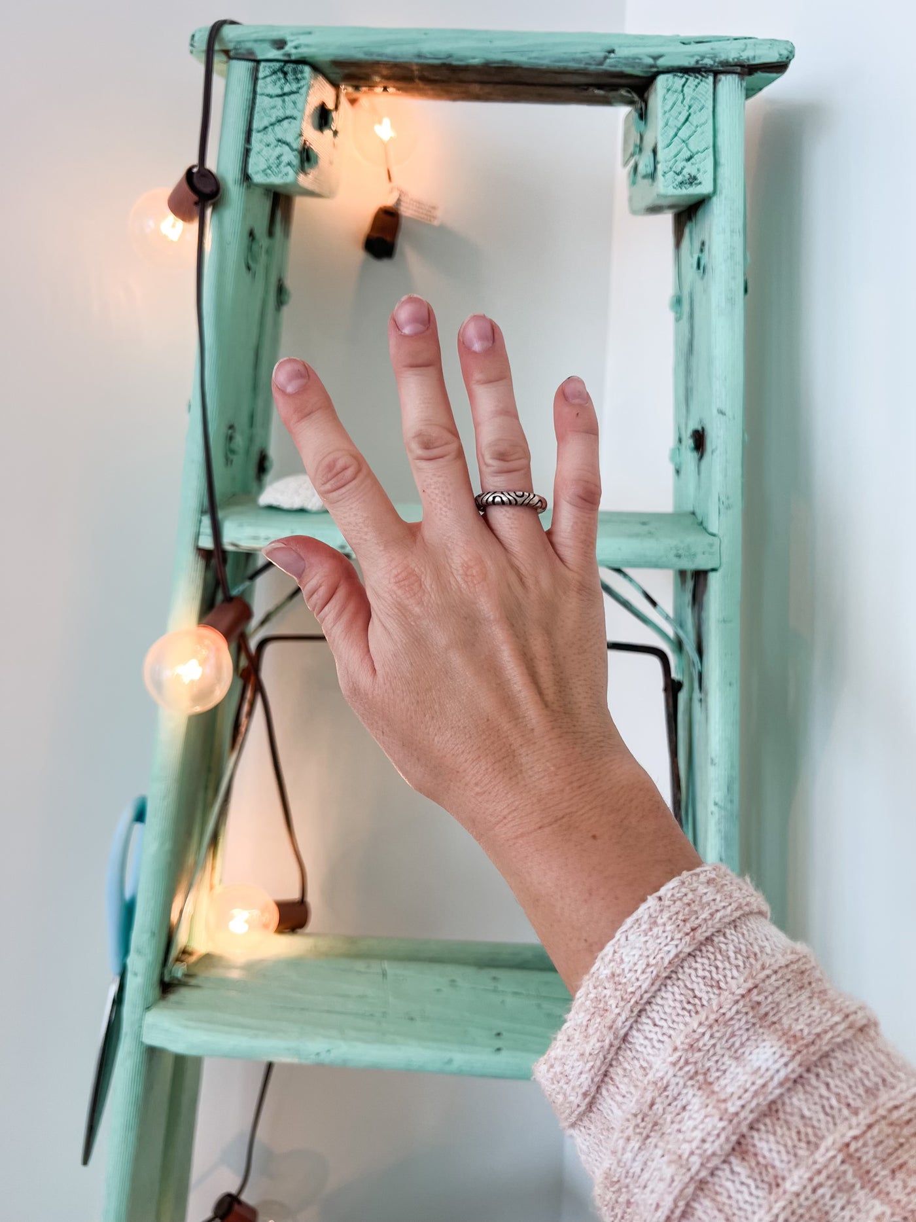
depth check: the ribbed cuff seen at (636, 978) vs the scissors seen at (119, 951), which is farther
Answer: The scissors.
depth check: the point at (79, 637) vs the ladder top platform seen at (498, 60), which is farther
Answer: The point at (79, 637).
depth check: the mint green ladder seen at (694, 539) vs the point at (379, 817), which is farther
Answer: The point at (379, 817).
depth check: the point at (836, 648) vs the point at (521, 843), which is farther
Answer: The point at (836, 648).
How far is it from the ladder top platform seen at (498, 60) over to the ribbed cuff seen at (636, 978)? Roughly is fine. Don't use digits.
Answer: Fifty-two centimetres.
